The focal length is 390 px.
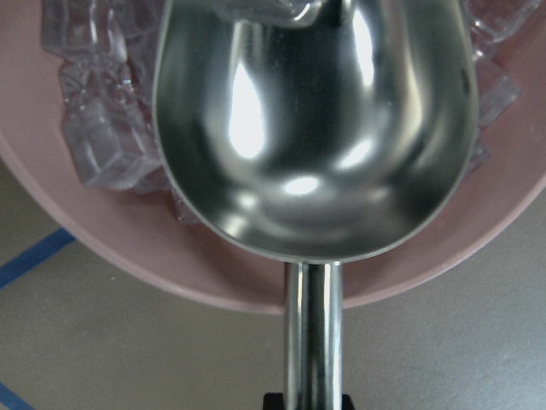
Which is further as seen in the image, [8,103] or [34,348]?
[34,348]

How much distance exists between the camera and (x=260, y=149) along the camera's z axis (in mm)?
135

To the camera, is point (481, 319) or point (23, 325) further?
point (481, 319)

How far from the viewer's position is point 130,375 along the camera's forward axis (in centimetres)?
24.9

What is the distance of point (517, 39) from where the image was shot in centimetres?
15.4

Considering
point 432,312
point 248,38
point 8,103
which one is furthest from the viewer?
point 432,312

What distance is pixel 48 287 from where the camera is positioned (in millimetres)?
220

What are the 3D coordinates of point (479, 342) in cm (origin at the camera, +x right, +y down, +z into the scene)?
(15.6, 10.5, 29.9)

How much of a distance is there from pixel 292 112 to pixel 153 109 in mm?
46

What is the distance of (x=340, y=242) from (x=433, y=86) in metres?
0.062

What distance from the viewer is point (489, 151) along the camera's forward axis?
6.28 inches

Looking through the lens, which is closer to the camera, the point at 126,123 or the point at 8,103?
the point at 8,103

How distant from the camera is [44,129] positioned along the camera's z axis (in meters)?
0.122

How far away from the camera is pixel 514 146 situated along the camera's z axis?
15.3 centimetres

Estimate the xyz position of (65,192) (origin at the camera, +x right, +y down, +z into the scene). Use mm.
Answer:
(-62, -3, 118)

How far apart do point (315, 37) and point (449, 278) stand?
20.5 cm

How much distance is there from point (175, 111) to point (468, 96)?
0.097 m

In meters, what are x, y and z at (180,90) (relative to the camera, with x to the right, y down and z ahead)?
(-0.030, -0.037, 0.128)

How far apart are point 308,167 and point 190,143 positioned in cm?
4.0

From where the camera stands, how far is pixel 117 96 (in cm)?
13.7

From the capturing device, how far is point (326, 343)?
4.50 inches

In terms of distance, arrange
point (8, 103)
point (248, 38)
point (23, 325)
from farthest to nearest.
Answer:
point (23, 325) > point (248, 38) > point (8, 103)

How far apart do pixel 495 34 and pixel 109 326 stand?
0.805 ft
